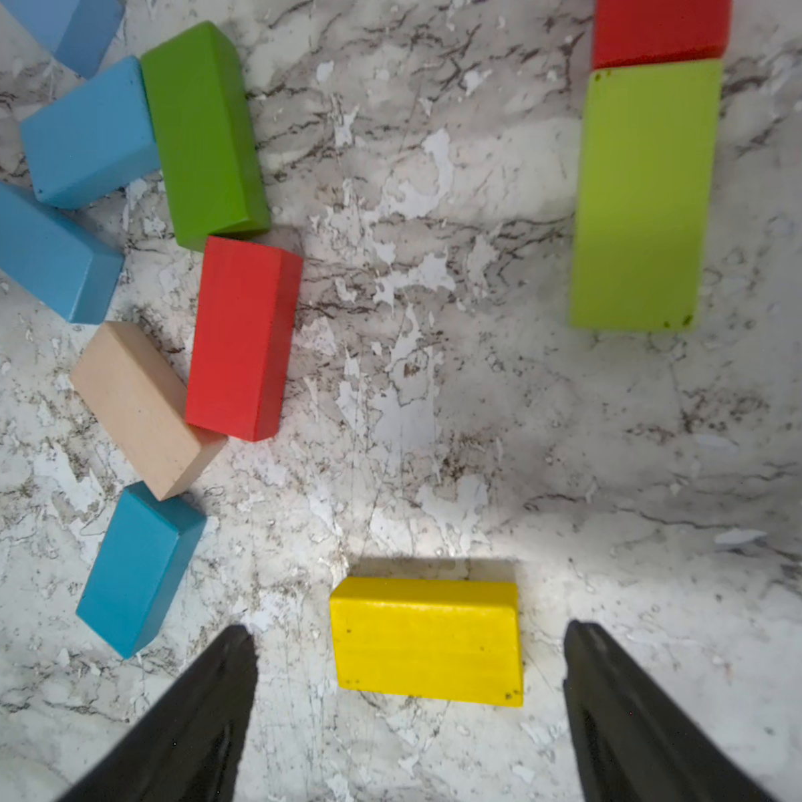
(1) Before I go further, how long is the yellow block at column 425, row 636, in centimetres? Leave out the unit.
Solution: 6.0
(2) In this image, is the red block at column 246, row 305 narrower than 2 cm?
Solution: No
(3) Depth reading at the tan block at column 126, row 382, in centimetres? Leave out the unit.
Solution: 16.4
